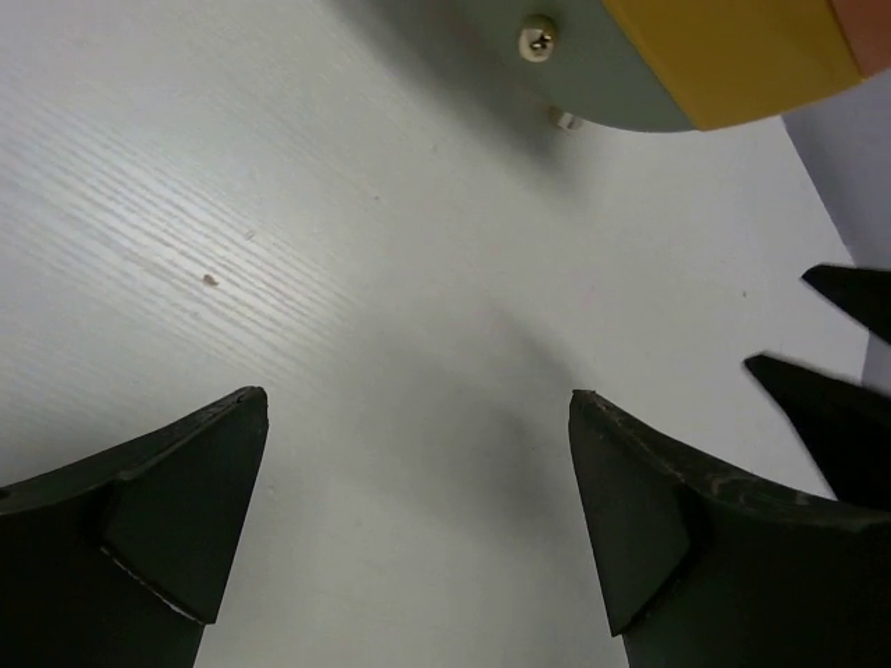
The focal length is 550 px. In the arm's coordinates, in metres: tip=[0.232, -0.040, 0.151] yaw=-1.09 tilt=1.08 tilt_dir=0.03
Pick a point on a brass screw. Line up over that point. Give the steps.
Brass screw: at (539, 36)
Where the gripper would land: (238, 382)
Gap right in the image ≈ 0.125 m
Gap up in the image ≈ 0.177 m
Image right, in the arm's axes = (cos(yaw), sin(yaw)) = (cos(-1.09), sin(-1.09)) = (0.462, -0.887)
Image up, in the arm's axes = (-sin(yaw), cos(yaw)) = (0.887, 0.462)
Move = gap right × image right + gap up × image up = 0.125 × (0.462, -0.887) + 0.177 × (0.887, 0.462) = (0.215, -0.029) m
Target = tip + move = (0.232, -0.040) + (0.215, -0.029) = (0.447, -0.069) m
Length of the move = √(0.215² + (-0.029)²) = 0.217 m
Lined up before moving (within 0.02 m)? 0.217 ≥ 0.02, so no
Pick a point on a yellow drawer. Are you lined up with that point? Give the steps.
Yellow drawer: at (724, 57)
Where the gripper would land: (238, 382)
Gap right in the image ≈ 0.178 m
Gap up in the image ≈ 0.155 m
Image right, in the arm's axes = (cos(yaw), sin(yaw)) = (cos(-1.09), sin(-1.09)) = (0.462, -0.887)
Image up, in the arm's axes = (-sin(yaw), cos(yaw)) = (0.887, 0.462)
Move = gap right × image right + gap up × image up = 0.178 × (0.462, -0.887) + 0.155 × (0.887, 0.462) = (0.220, -0.086) m
Target = tip + move = (0.232, -0.040) + (0.220, -0.086) = (0.452, -0.126) m
Length of the move = √(0.220² + (-0.086)²) = 0.236 m
Lined up (within 0.02 m)? 0.236 ≥ 0.02, so no
